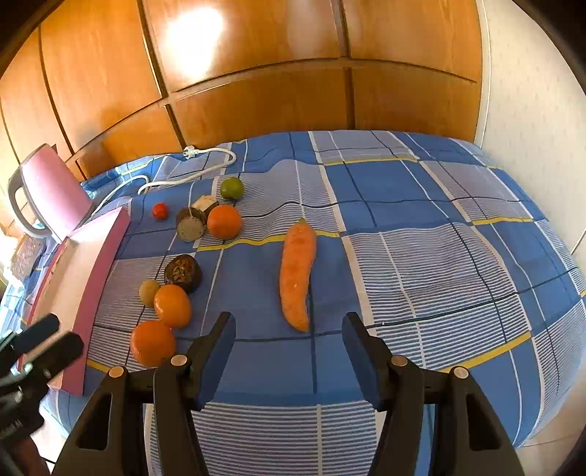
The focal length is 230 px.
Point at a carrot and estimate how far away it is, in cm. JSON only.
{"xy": [296, 269], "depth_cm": 18.1}
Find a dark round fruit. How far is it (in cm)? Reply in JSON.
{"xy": [182, 273], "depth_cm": 19.5}
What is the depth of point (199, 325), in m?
0.18
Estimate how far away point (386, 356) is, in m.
0.08
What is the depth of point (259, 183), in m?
0.31
